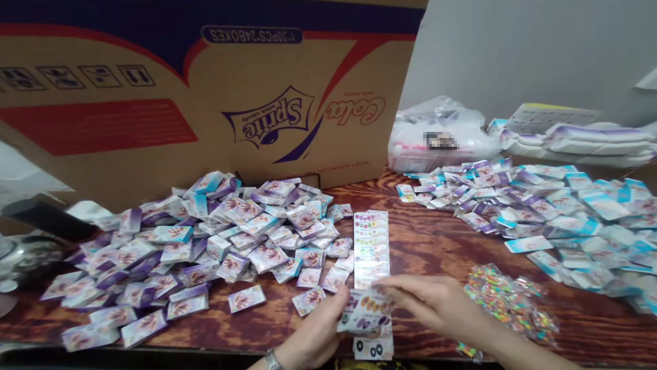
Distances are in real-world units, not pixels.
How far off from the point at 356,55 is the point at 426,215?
49.8 centimetres

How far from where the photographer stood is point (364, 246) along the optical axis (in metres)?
0.451

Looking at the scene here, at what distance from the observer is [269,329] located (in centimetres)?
33.5

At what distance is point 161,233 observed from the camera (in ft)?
1.337

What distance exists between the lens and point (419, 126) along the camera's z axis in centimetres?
76.0

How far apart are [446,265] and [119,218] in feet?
2.258

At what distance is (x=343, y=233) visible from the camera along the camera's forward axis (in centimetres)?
52.5

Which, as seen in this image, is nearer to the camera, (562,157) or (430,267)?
(430,267)

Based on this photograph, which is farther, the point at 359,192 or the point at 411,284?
the point at 359,192

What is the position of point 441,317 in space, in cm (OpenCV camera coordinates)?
(11.5, 17.9, 18.7)

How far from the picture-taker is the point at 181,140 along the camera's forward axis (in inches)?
16.20

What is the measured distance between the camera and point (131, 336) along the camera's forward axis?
0.334 m

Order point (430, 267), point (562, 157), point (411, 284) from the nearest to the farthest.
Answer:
1. point (411, 284)
2. point (430, 267)
3. point (562, 157)

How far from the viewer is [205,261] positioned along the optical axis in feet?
1.360

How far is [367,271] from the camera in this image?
0.396 meters

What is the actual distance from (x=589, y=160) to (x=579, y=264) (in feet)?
1.373

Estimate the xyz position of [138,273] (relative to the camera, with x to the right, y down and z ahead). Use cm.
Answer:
(-33.5, 21.1, 37.6)

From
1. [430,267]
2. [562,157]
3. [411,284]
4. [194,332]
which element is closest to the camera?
[411,284]

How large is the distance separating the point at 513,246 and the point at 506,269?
9.7cm

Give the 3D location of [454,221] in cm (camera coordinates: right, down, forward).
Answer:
(34.7, 13.5, 54.6)

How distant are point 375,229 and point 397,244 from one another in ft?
0.246

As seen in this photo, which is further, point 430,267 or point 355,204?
point 355,204

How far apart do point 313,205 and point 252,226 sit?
0.500 ft
